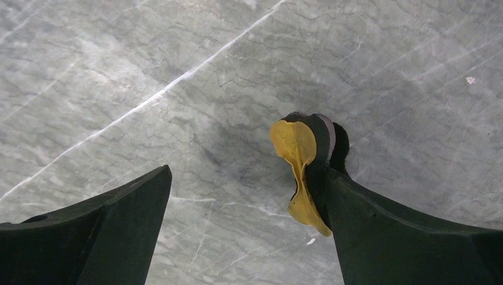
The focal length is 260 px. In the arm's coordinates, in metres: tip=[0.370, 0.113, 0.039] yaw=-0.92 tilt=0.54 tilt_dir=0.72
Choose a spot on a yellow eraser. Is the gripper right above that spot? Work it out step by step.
Yellow eraser: pixel (296, 148)
Where the gripper would land: (249, 154)
Gap right in the picture ≈ 0.028 m
Gap up in the picture ≈ 0.015 m
Picture right, in the arm's axes = (cos(yaw), sin(yaw)) = (cos(-0.92), sin(-0.92)) = (0.606, -0.796)
Picture up, in the arm's axes = (-sin(yaw), cos(yaw)) = (0.796, 0.606)
Move = gap right × picture right + gap up × picture up = 0.028 × (0.606, -0.796) + 0.015 × (0.796, 0.606) = (0.029, -0.013) m
New position = tip + move = (0.370, 0.113) + (0.029, -0.013) = (0.399, 0.100) m
Distance to move = √(0.029² + (-0.013)²) = 0.032 m
Lined up (within 0.02 m)? 0.032 ≥ 0.02, so no
